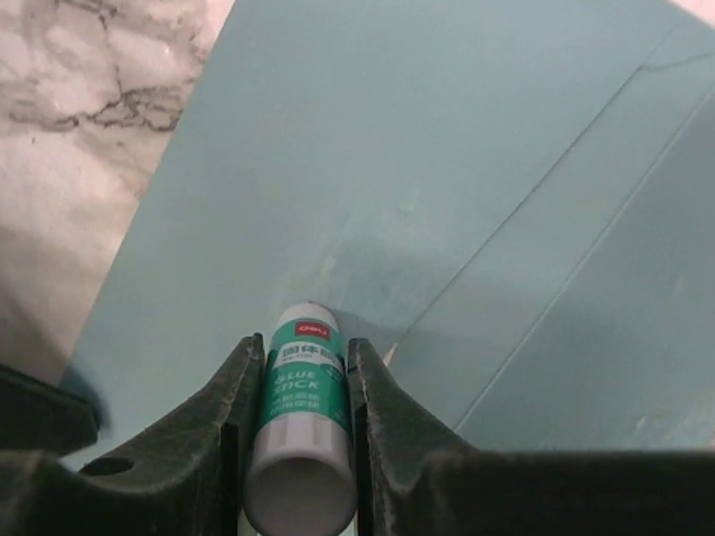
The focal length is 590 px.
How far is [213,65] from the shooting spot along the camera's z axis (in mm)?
155

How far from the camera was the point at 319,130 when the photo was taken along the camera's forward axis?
15.6cm

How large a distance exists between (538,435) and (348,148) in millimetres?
97

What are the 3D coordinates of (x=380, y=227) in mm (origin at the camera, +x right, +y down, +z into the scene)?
(6, -11, 160)

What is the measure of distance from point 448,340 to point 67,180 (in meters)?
0.118

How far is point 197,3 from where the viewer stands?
0.498ft

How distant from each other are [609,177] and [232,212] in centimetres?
9.9

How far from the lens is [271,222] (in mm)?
163

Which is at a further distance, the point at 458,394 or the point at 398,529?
the point at 458,394

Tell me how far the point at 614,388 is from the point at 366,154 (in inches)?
3.65

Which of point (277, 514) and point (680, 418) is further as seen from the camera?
point (680, 418)

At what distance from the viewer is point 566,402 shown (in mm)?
166

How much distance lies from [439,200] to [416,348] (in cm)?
4.2

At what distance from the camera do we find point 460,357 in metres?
0.166

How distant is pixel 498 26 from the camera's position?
0.474 ft

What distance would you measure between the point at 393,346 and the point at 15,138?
12.4 centimetres

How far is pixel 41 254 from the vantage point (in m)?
0.175

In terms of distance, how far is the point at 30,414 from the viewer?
0.549 ft

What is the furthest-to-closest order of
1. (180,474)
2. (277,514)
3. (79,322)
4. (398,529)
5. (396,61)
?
(79,322), (396,61), (277,514), (180,474), (398,529)

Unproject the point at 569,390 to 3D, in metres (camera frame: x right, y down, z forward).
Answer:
(0.058, 0.034, 0.165)

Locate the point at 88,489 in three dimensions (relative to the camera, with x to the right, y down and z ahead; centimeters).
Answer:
(-1.9, 1.5, 4.0)

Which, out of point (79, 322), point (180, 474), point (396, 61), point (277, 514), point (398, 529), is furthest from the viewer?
point (79, 322)
